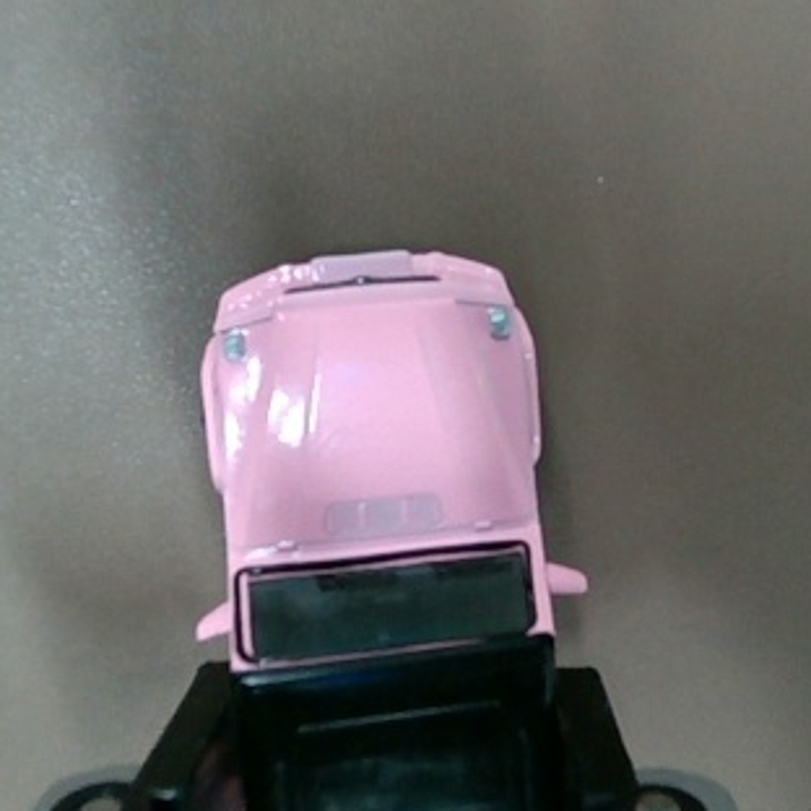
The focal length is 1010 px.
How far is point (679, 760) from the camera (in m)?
0.189
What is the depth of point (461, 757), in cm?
13.4
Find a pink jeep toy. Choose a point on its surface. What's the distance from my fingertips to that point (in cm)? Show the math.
Where the fingertips would meet: pixel (399, 714), depth ~ 16.4 cm
Pink jeep toy: pixel (370, 375), depth ~ 14.2 cm
Ahead = object depth - fingertip depth = 14.2 - 16.4 = -2.2 cm
Right of the fingertips ~ -0.3 cm
Down from the fingertips ~ -5.6 cm
Total distance = sqrt(ahead**2 + right**2 + down**2) = sqrt((-2.2)**2 + (-0.3)**2 + (-5.6)**2) = 6.0 cm
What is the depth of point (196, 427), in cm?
17.0
